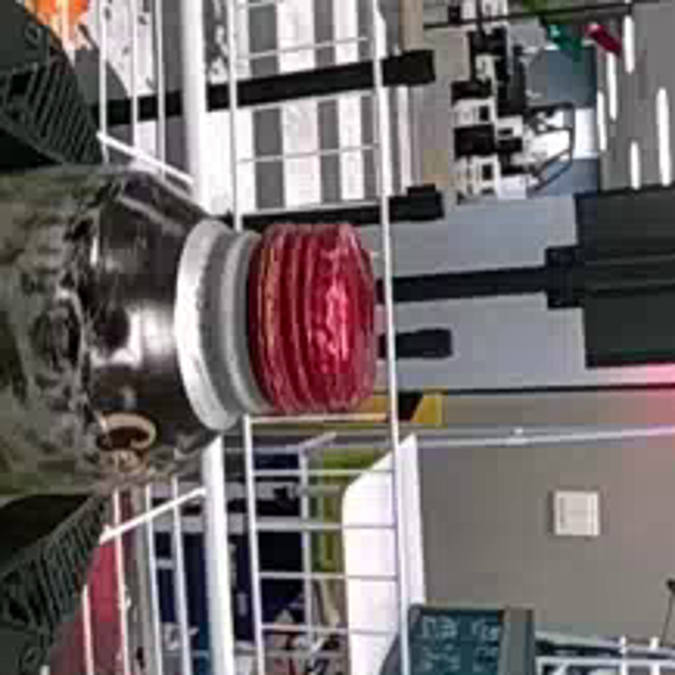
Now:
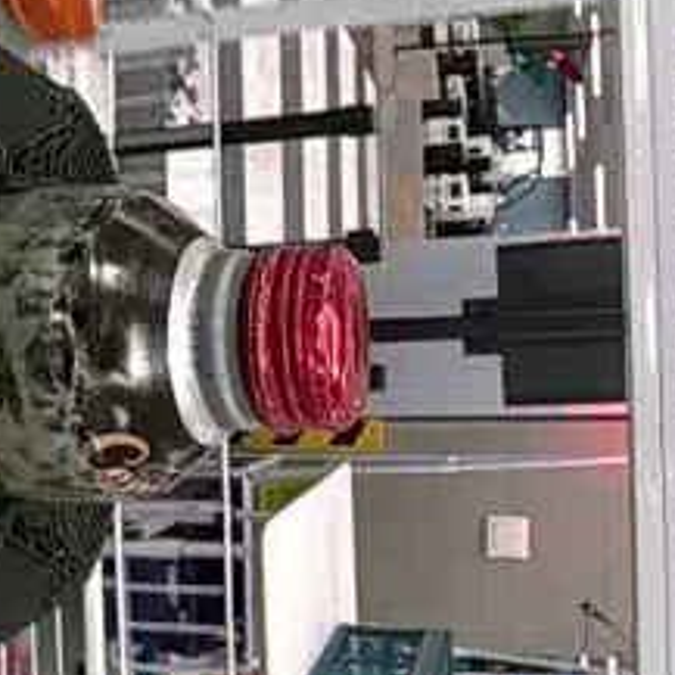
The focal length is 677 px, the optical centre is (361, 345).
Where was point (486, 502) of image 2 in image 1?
[554, 475]
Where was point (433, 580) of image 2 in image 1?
[498, 560]
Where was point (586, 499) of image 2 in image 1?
[661, 472]
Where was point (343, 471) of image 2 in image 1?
[409, 444]
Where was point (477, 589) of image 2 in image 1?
[545, 568]
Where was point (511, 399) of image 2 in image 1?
[593, 360]
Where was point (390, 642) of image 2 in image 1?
[468, 622]
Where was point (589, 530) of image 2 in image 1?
[665, 505]
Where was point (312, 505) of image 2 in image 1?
[378, 478]
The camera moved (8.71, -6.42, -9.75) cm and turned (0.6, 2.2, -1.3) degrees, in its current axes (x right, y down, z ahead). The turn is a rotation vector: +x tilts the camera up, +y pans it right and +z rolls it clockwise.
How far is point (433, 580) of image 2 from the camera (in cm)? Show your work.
Same point in image 1: (498, 560)
Lens distortion: small
With the camera's turn undone = (498, 560) rotated by (-0.6, -2.2, 1.3) degrees = (467, 569)
Parallax in x = 467 - 433 = 34 px
Pixels from centre = 467 - 361 = 106 px
Depth = (focal length * move right - pixels from centre * move ahead) / parallax = (677 * 8.71 - 106 * (-9.75)) / 34 = (5896.67 - (-1033.5)) / 34 = 6930.17 / 34 = 203.8 cm
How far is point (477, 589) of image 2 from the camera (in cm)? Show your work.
Same point in image 1: (545, 568)
Lens distortion: small
With the camera's turn undone = (545, 568) rotated by (-0.6, -2.2, 1.3) degrees = (513, 578)
Parallax in x = 513 - 477 = 36 px
Pixels from centre = 513 - 361 = 152 px
Depth = (focal length * move right - pixels from centre * move ahead) / parallax = (677 * 8.71 - 152 * (-9.75)) / 36 = (5896.67 - (-1482)) / 36 = 7378.67 / 36 = 205.0 cm
